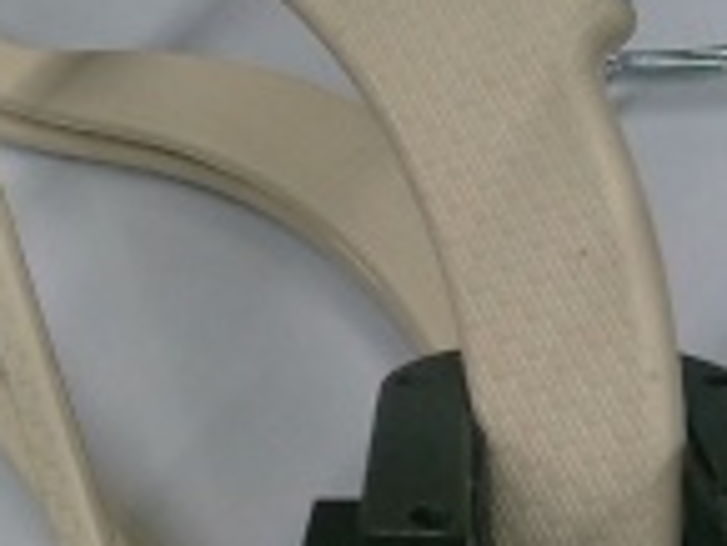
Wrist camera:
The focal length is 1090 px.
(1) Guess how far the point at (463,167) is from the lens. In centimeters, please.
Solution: Approximately 8.3 cm.
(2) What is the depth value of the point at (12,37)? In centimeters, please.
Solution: Depth: 19.3 cm.
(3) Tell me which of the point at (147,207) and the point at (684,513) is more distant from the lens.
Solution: That would be the point at (147,207).
